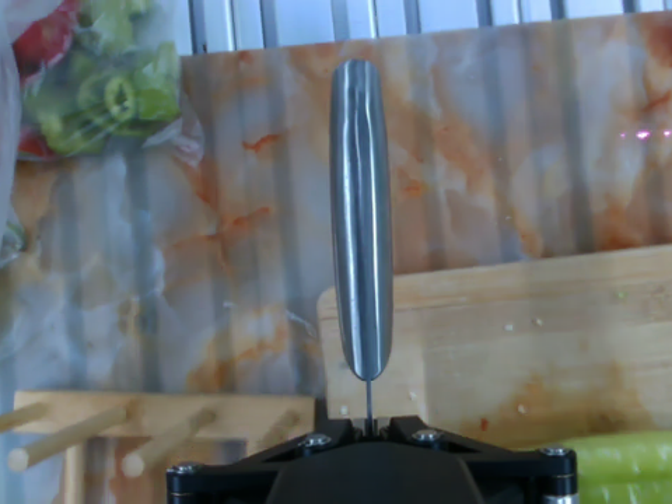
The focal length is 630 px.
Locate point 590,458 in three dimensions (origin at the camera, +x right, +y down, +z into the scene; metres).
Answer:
(0.119, 0.096, 0.288)

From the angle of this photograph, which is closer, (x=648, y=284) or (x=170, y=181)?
(x=648, y=284)

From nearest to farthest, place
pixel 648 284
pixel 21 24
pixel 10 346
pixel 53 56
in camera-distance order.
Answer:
1. pixel 21 24
2. pixel 648 284
3. pixel 53 56
4. pixel 10 346

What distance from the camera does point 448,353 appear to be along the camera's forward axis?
0.322 meters

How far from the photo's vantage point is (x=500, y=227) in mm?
341

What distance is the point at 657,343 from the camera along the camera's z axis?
31.2 cm

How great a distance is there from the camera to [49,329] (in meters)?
0.362

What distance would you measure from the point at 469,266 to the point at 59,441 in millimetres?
213

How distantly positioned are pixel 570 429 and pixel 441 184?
0.145 metres

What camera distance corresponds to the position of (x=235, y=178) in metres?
0.357

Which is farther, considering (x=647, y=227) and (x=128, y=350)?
(x=128, y=350)

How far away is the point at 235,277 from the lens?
0.353m

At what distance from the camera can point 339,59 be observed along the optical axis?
0.357m

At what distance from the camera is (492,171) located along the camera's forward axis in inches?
13.55

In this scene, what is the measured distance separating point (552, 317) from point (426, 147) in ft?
0.374

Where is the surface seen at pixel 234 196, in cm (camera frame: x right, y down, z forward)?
(-5.6, -3.1, 35.7)

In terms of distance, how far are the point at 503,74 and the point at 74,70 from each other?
229 mm

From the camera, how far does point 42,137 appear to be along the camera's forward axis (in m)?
0.340

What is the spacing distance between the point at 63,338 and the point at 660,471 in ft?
1.031

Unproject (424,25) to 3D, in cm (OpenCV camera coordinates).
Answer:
(5.0, -12.7, 35.5)

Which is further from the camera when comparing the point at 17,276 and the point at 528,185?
the point at 17,276

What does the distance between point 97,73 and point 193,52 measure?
0.178 ft

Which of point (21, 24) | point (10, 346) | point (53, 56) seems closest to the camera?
point (21, 24)
